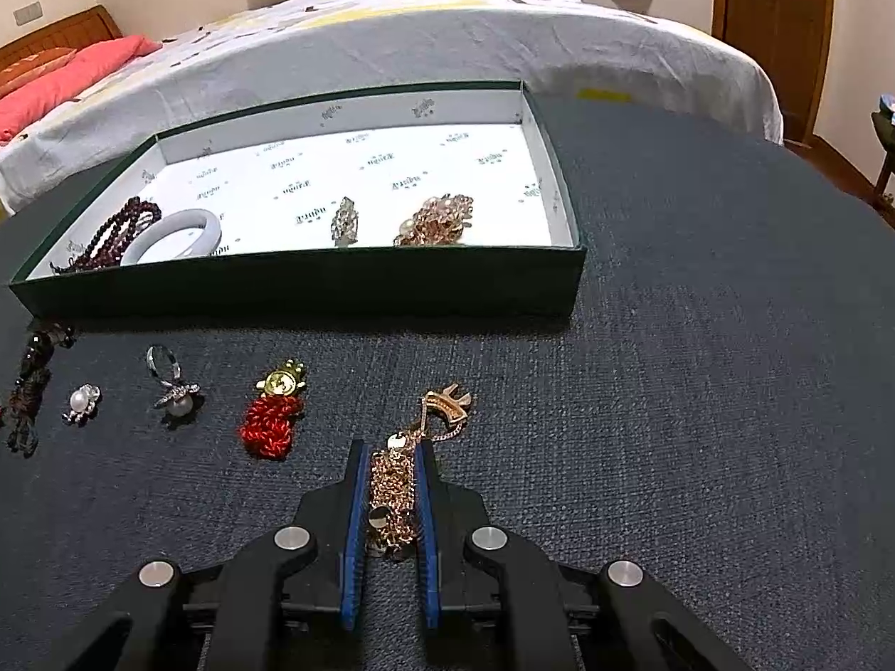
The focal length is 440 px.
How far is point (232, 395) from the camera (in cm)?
16.6
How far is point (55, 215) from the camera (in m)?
0.389
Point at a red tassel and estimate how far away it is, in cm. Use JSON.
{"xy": [267, 428], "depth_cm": 14.5}
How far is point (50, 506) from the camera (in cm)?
13.8
